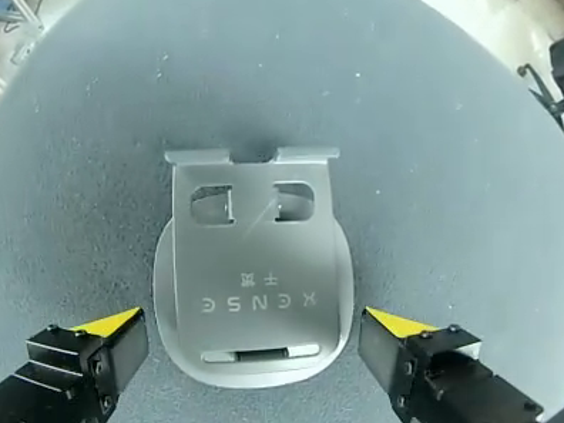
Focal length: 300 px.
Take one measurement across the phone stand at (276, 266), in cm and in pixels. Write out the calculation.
True size: about 8.6 cm
Opposite edges: (153, 271), (351, 264)
Size in pixels = sqrt((351 - 153)^2 + (271 - 264)^2) = 198 px
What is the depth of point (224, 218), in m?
0.111
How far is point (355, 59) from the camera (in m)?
0.145
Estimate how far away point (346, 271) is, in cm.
12.6
